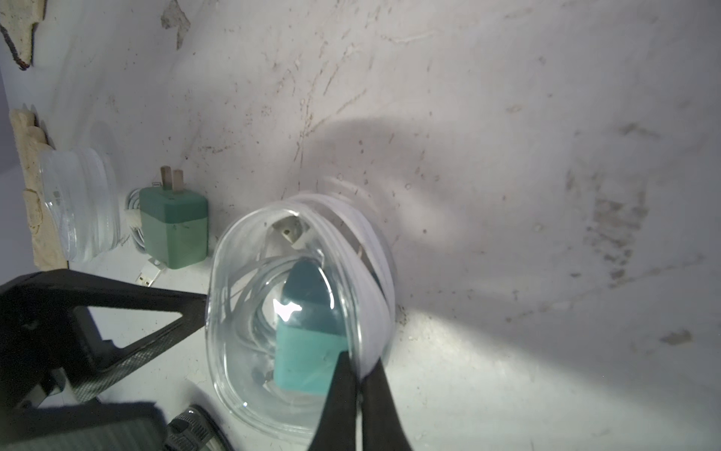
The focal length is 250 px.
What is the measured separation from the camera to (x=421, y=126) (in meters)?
0.103

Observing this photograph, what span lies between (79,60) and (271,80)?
27.1 cm

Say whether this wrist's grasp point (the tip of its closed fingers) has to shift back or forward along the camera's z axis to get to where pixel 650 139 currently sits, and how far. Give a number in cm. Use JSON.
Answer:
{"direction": "back", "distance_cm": 2.2}

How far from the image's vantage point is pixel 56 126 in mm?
316

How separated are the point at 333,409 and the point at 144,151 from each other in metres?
0.250

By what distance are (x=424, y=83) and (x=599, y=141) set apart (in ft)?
0.197

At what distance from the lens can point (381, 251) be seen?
0.119 metres

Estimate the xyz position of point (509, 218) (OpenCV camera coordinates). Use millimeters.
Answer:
(56, -1, 93)

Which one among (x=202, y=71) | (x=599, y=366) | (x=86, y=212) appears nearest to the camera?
(x=599, y=366)

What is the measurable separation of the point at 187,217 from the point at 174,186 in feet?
0.079

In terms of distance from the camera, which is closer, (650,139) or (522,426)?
(650,139)

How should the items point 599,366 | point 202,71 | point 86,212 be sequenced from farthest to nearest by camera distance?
point 86,212 → point 202,71 → point 599,366

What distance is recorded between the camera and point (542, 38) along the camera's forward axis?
81 mm

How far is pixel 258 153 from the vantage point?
0.492ft

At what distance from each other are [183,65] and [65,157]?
0.167m

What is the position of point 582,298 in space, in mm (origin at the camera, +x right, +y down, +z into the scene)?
(77, 25, 86)

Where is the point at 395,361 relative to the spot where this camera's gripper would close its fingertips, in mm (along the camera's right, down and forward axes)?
(19, 14, 30)

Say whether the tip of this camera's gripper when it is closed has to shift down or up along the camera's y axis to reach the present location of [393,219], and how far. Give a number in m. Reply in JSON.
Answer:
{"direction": "up", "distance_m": 0.051}

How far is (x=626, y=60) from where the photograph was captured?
7.3 centimetres

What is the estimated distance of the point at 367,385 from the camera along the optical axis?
0.247 ft

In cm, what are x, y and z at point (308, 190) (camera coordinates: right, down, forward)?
(-2.5, -1.5, 13.6)

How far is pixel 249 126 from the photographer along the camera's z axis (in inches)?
5.91

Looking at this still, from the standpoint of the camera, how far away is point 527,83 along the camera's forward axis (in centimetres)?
8.5

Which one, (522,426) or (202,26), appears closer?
(522,426)

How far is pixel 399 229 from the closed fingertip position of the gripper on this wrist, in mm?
54

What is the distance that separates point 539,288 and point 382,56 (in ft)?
0.342

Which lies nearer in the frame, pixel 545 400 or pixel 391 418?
pixel 391 418
